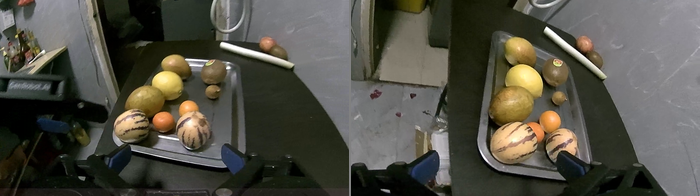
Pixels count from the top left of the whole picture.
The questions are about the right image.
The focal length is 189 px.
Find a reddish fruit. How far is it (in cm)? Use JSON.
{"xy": [584, 43], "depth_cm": 55.8}
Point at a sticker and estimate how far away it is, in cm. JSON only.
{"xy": [558, 62], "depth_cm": 36.0}
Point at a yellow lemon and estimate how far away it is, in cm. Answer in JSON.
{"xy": [523, 80], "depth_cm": 27.3}
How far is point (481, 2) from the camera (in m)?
0.477
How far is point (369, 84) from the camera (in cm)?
95.7
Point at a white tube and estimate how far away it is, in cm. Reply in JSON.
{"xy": [575, 55], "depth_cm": 51.5}
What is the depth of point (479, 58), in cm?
33.4
